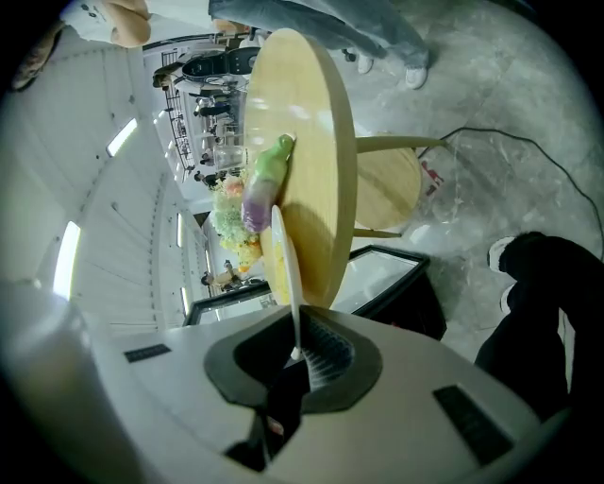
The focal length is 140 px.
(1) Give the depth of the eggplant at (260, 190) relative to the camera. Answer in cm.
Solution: 14.2 centimeters
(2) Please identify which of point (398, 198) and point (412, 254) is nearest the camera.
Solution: point (398, 198)
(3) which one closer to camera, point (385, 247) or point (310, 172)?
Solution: point (310, 172)
